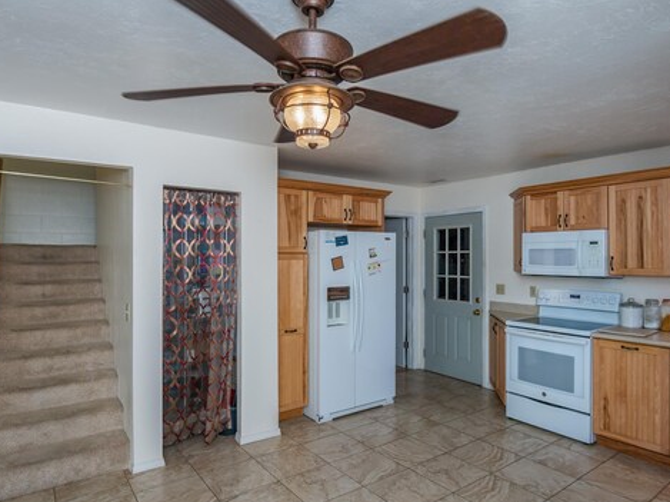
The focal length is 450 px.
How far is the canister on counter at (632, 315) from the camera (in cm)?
371.1
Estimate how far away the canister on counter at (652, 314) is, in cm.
365.4
